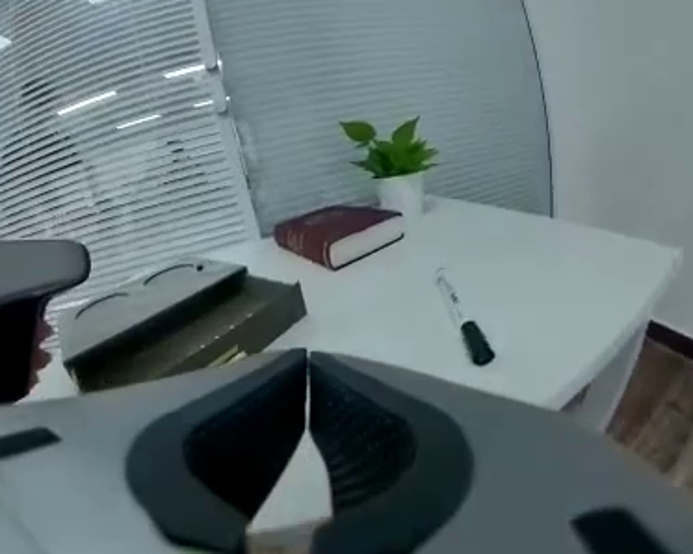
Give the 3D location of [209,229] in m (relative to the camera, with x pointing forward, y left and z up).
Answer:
(0.619, 0.331, 0.105)

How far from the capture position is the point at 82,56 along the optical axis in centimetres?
35.6

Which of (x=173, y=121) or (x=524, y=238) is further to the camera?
(x=173, y=121)

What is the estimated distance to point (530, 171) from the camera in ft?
2.926

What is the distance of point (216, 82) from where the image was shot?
48.4 centimetres

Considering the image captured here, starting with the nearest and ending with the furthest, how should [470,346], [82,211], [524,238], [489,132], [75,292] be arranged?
1. [470,346]
2. [524,238]
3. [82,211]
4. [75,292]
5. [489,132]

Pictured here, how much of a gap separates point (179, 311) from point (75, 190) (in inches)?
21.29

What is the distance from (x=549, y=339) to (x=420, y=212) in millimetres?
398

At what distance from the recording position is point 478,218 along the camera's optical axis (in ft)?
1.591

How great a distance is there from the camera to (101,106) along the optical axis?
0.425m

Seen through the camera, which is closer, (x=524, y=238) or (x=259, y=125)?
(x=524, y=238)

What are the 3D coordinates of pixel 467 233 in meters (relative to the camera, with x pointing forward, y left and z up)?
(0.441, -0.199, 0.066)

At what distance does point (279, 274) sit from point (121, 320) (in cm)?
24.2

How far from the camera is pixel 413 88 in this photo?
25.57 inches

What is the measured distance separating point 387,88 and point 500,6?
0.603 metres

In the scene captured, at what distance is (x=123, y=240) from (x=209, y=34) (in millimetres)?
536

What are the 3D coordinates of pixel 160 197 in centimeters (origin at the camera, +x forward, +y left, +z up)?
(55.4, 43.5, 17.0)

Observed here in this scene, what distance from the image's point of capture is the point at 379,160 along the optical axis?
0.539m

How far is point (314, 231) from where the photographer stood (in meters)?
0.469

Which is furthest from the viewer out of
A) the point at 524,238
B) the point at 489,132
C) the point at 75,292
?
the point at 489,132

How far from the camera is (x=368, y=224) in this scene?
1.458ft

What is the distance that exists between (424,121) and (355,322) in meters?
0.656
